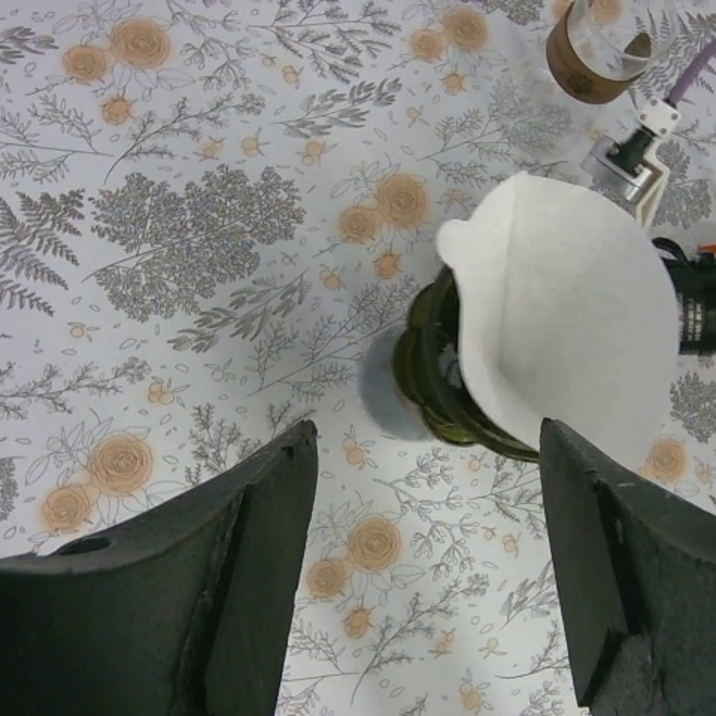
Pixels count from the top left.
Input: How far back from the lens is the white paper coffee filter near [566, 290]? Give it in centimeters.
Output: 23.0 cm, roughly.
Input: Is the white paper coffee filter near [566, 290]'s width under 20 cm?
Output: yes
